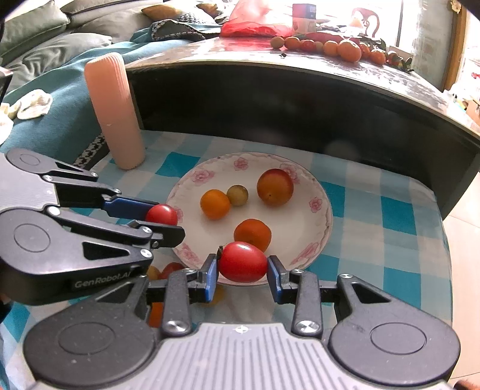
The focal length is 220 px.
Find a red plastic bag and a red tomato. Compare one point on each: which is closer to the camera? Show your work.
Red plastic bag: pixel (252, 18), depth ≈ 50.2 cm
Red tomato: pixel (242, 263), depth ≈ 13.2 cm
Compare the depths: 13.2 < 50.2
Closer: red tomato
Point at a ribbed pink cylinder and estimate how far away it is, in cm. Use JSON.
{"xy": [105, 75], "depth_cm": 20.8}
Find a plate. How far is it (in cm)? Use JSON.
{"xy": [300, 225], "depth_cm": 24.3}
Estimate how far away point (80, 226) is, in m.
0.09
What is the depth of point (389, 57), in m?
0.40
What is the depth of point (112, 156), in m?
0.31
